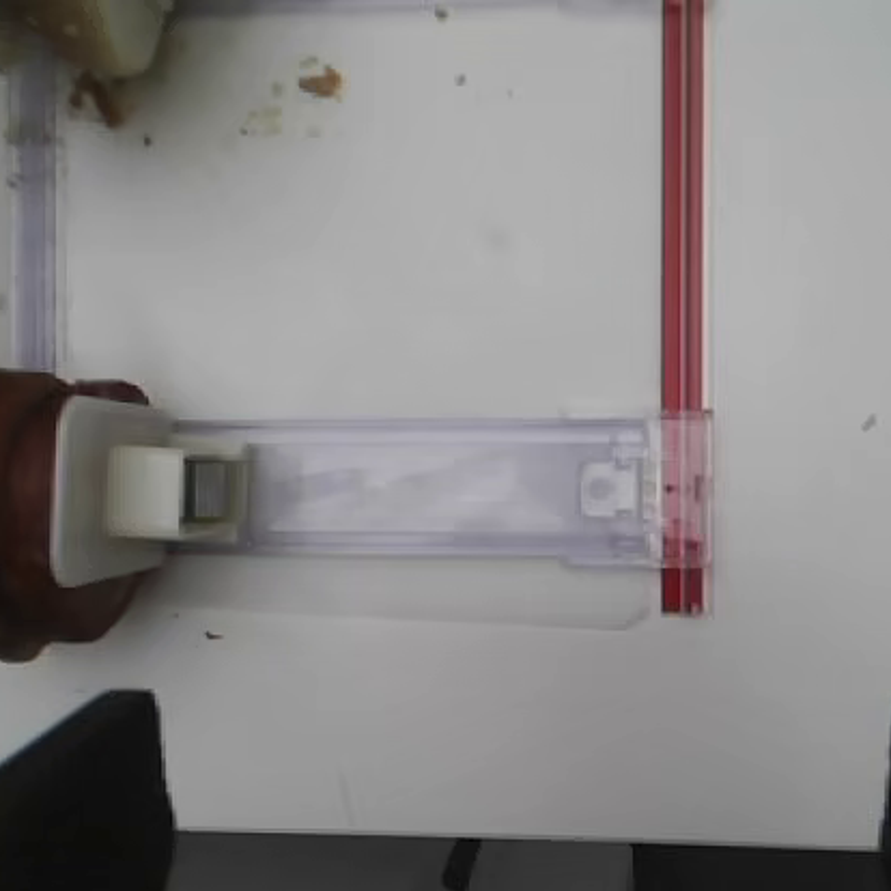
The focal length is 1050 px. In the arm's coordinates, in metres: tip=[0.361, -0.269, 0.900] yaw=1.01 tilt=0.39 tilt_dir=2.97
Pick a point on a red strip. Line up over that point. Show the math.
Red strip: at (683, 349)
Going straight down, the gripper lands at: (610, 608)
Error right in the image ≈ 0.018 m
Error up in the image ≈ 0.064 m
Image right, in the arm's axes = (cos(yaw), sin(yaw)) = (cos(1.01), sin(1.01)) = (0.532, 0.847)
Image up, in the arm's axes = (-sin(yaw), cos(yaw)) = (-0.847, 0.532)
Move = error right * image right + error up * image up = 0.018 * (0.532, 0.847) + 0.064 * (-0.847, 0.532) = (-0.045, 0.049) m
Goal = tip + move = (0.361, -0.269) + (-0.045, 0.049) = (0.316, -0.220) m
Distance to move = sqrt((-0.045)^2 + 0.049^2) = 0.067 m
Lined up already (within 0.02 m)? 0.067 >= 0.02, so no
